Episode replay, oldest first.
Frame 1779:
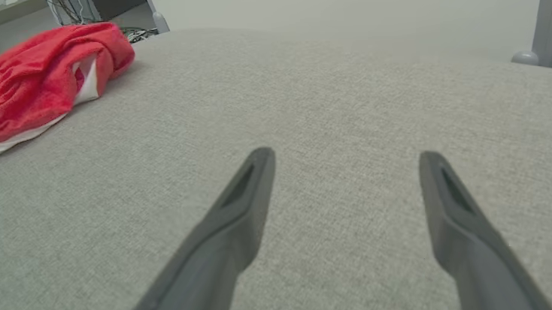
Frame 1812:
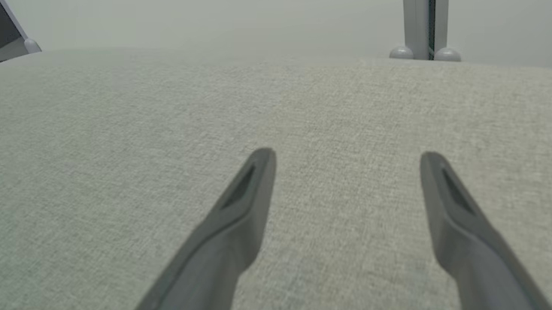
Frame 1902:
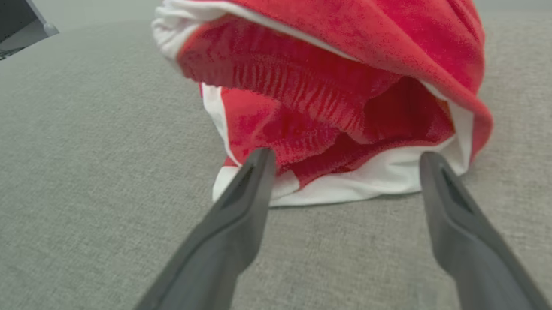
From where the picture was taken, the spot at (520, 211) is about 14 centimeters away.
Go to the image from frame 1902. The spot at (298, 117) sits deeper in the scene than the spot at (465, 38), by 4 centimeters.
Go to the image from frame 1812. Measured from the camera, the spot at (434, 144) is 18 centimeters away.
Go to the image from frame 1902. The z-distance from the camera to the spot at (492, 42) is 24 centimeters.
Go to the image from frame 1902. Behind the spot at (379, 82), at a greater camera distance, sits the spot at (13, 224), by 10 centimeters.
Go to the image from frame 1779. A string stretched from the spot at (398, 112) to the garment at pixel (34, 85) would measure 32 centimeters.
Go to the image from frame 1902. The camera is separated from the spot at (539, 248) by 13 centimeters.
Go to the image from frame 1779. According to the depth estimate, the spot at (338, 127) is 25 centimeters from the camera.
